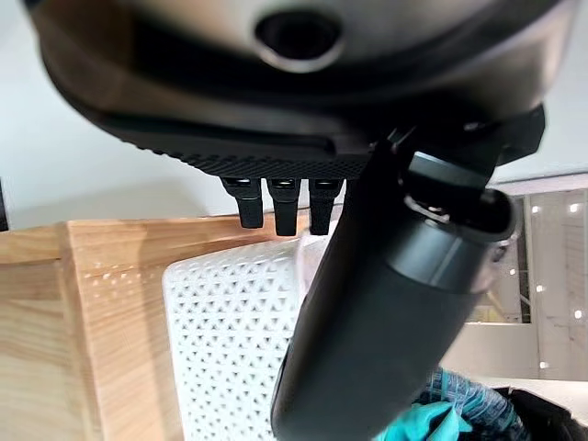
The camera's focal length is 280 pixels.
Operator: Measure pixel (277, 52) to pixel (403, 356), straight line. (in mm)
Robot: about 70 millimetres
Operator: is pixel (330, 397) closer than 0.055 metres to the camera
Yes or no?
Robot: no
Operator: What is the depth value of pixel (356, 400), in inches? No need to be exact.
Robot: about 3 inches
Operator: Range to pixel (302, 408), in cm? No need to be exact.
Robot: about 8 centimetres
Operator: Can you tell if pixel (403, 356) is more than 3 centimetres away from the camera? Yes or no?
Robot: yes
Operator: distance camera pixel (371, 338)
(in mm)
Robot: about 69 millimetres
